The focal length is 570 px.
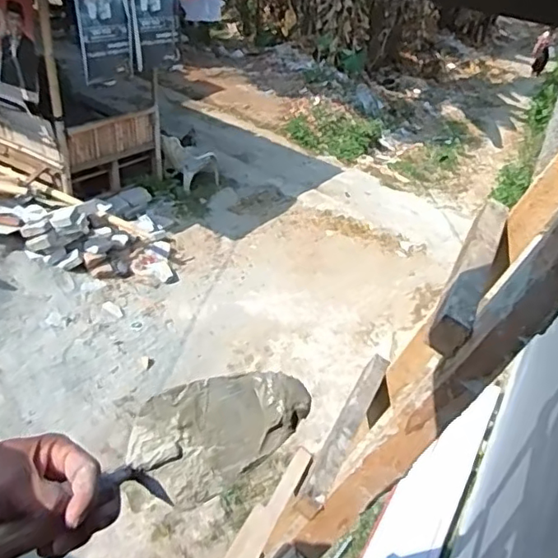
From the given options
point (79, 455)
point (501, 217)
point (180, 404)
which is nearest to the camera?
point (79, 455)

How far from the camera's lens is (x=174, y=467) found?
0.486 metres

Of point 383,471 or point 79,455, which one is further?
point 383,471

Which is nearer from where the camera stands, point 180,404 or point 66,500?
point 66,500

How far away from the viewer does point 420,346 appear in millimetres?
1178

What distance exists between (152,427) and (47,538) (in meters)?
0.108

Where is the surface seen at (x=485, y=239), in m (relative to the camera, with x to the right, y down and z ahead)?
(0.319, -0.060, 0.867)

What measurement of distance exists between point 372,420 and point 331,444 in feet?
0.479

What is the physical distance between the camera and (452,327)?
705mm

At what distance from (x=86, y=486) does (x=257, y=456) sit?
145mm

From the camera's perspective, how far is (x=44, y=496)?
1.267 ft

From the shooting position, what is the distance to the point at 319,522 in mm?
1018

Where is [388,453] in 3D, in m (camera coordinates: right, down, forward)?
(0.163, 0.254, 0.858)

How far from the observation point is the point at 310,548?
1.075 m

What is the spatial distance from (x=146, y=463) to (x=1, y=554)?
0.375 ft

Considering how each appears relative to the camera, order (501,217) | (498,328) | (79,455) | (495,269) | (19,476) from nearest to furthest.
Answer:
(19,476) → (79,455) → (498,328) → (495,269) → (501,217)

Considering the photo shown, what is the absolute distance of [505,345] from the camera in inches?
26.60

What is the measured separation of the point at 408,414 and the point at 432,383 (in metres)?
0.067

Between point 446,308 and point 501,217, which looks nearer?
point 446,308

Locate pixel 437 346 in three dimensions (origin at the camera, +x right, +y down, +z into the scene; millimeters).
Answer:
(204, 85, 734)

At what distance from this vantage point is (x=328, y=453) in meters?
1.064

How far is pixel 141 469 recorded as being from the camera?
18.71 inches

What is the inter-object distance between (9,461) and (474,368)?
529mm
